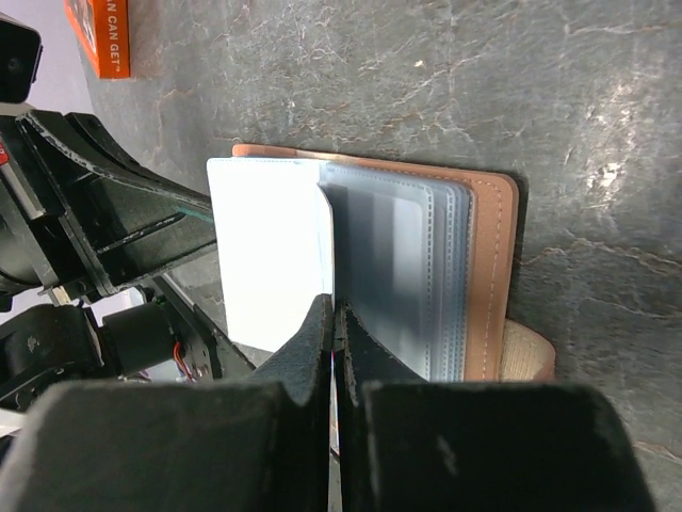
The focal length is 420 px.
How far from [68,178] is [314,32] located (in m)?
0.149

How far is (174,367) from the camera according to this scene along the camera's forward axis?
436mm

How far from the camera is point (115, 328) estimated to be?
378 millimetres

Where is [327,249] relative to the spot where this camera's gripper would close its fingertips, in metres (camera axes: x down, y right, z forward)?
(-0.021, -0.002, 0.007)

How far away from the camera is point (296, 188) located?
16.7 cm

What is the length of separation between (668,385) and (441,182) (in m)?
0.071

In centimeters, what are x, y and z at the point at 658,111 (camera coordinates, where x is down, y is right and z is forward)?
(-2.9, 6.3, 8.1)

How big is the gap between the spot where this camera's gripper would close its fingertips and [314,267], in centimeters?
2.9

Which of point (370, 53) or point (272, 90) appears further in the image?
point (272, 90)

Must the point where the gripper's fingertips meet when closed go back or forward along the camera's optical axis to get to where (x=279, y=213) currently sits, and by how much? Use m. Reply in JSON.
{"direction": "forward", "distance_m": 0.028}

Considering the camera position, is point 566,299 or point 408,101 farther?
point 408,101

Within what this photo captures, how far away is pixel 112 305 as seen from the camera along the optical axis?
588 millimetres

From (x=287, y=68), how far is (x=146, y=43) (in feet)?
0.619

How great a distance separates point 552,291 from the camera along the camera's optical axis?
0.108 meters

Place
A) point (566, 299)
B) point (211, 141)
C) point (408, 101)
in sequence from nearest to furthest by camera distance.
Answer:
point (566, 299) → point (408, 101) → point (211, 141)

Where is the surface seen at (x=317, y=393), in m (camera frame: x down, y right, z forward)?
(0.023, -0.004, 0.072)

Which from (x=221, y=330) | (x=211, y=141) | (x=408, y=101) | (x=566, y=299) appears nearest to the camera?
(x=566, y=299)

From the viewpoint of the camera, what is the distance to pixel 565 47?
0.091m

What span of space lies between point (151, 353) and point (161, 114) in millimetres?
217

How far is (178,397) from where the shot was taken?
0.112 ft

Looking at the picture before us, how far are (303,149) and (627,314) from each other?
5.20 inches

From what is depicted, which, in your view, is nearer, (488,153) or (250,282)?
(488,153)

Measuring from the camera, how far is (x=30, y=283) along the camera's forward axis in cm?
23.8

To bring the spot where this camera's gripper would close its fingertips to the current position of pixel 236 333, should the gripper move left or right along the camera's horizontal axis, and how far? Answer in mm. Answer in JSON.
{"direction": "left", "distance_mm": 52}

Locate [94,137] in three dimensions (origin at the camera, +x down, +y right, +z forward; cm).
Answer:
(-6.7, -13.6, 23.0)

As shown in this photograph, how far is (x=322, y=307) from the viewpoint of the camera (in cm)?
13.2

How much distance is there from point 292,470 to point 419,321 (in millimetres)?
92
